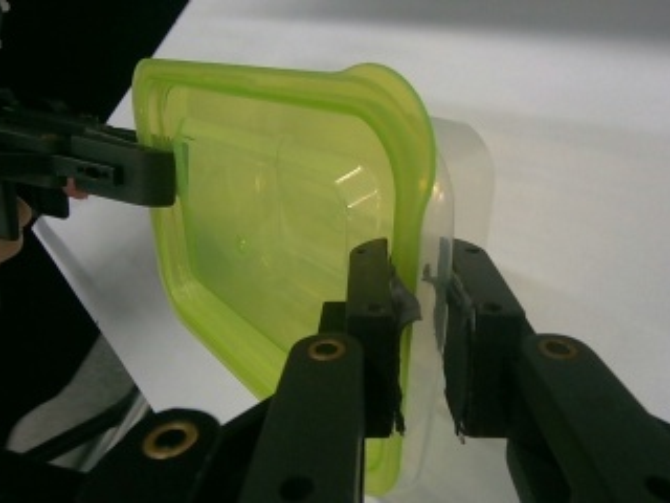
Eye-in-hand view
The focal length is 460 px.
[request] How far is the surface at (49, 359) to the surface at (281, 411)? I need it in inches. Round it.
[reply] 57 in.
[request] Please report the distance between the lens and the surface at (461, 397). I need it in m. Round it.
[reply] 0.08 m.
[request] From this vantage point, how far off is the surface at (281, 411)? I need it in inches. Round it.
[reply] 2 in.
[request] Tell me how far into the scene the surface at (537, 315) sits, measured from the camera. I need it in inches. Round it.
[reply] 6 in.
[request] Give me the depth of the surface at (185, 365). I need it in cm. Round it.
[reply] 26 cm.
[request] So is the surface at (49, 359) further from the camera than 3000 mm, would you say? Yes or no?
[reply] No.
